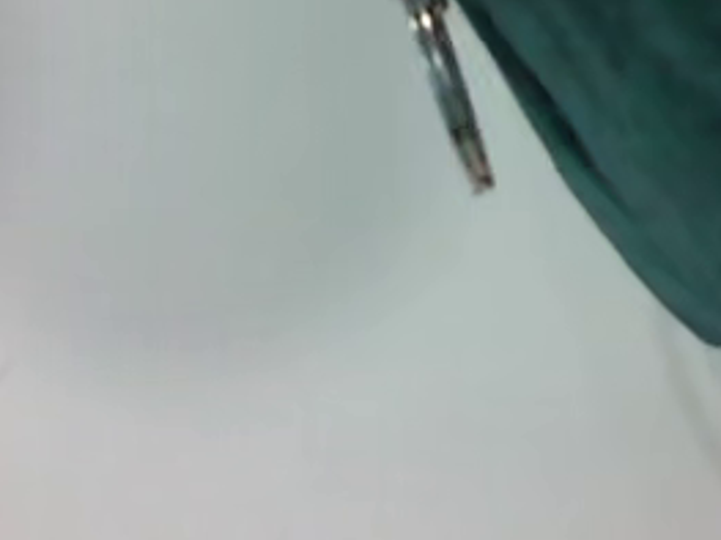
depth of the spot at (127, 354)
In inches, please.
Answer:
Looks like 9 in.
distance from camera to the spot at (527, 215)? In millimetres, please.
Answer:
It's 224 mm away.
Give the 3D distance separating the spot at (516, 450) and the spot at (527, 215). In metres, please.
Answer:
About 0.03 m, straight-line.
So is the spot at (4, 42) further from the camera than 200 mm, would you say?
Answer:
Yes
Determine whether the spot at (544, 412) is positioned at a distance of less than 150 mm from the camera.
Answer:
No
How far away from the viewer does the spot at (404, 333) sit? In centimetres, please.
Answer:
Depth: 23 cm.
